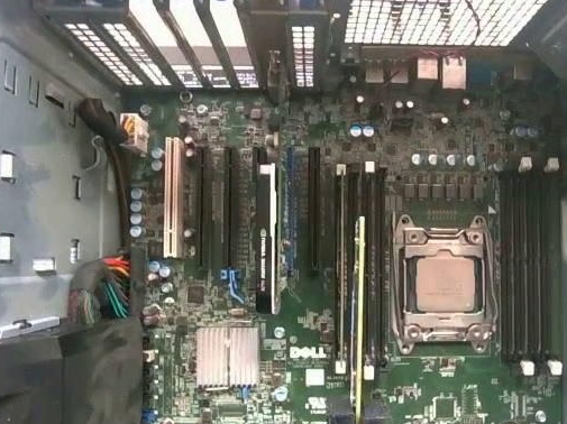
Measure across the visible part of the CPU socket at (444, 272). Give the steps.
Real size ≈ 8.2 cm
Edge pixels: (444, 229), (444, 341)
Size in the image = 341 - 229 = 112 px
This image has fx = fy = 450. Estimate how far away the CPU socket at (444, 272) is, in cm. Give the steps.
Distance from the camera = focal length * real size / size in the image = 450 * 8.2 / 112 = 32.9 cm
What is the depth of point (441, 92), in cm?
31.8
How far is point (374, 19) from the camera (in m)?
0.268
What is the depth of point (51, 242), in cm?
24.1
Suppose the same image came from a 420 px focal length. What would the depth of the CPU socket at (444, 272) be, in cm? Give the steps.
Distance from the camera = focal length * real size / size in the image = 420 * 8.2 / 112 = 30.7 cm
